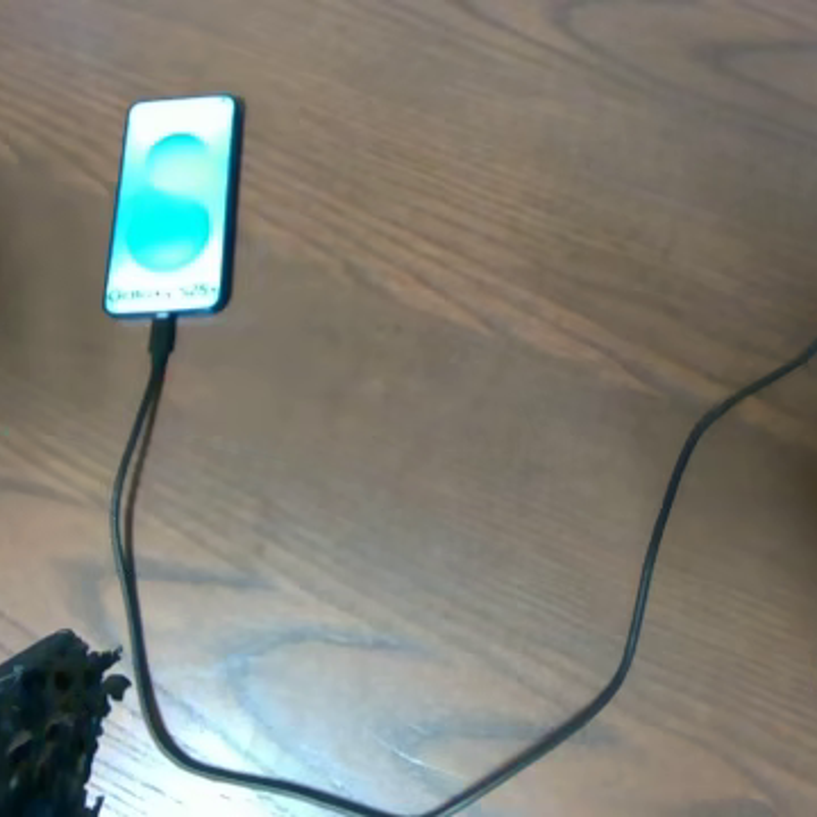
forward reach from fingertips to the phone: 0.373 meters
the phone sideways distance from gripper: left by 0.167 meters
